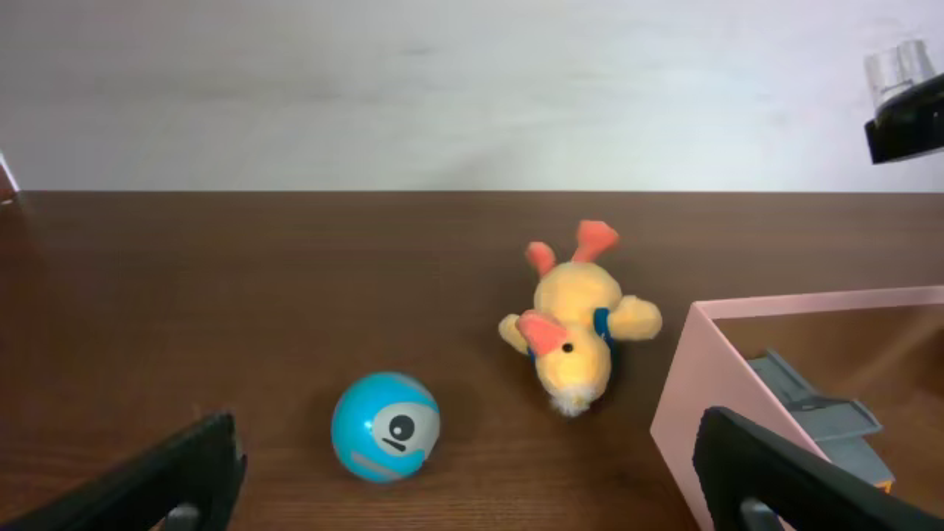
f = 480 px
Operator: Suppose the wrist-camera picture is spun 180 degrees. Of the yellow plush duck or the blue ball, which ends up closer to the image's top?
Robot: The blue ball
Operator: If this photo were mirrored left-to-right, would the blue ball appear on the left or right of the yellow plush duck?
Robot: Right
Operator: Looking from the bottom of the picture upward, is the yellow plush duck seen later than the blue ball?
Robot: Yes
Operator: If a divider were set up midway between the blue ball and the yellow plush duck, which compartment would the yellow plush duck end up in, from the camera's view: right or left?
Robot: Right
